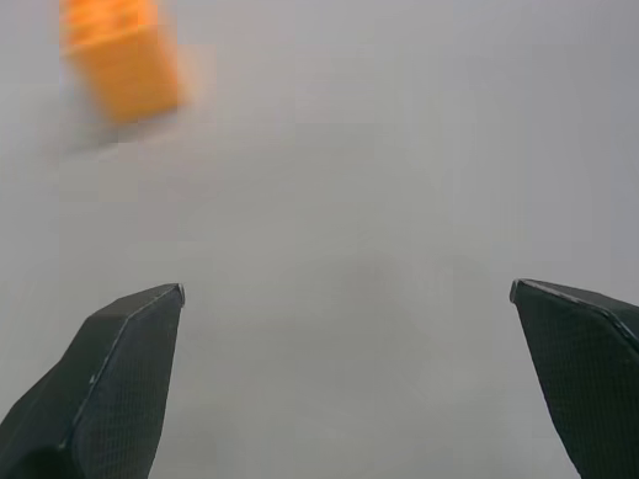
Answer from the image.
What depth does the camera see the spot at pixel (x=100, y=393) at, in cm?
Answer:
The spot at pixel (x=100, y=393) sits about 6.0 cm away.
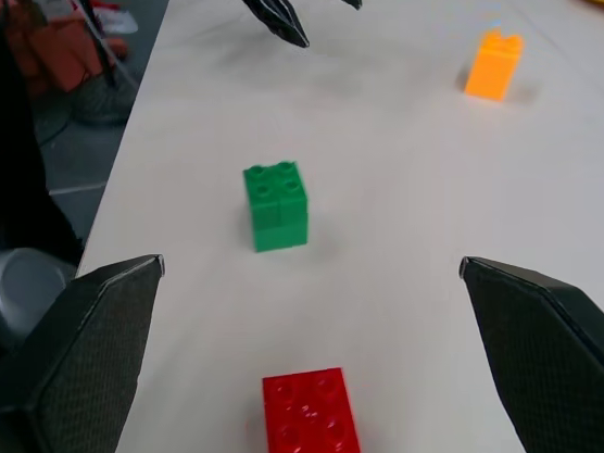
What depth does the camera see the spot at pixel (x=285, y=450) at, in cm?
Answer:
The spot at pixel (x=285, y=450) sits about 14.1 cm away.
